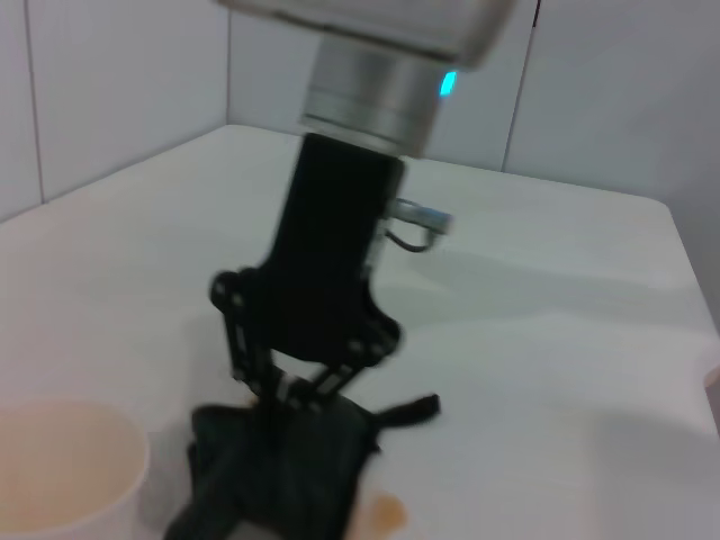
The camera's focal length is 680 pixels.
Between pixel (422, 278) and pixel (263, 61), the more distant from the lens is pixel (263, 61).
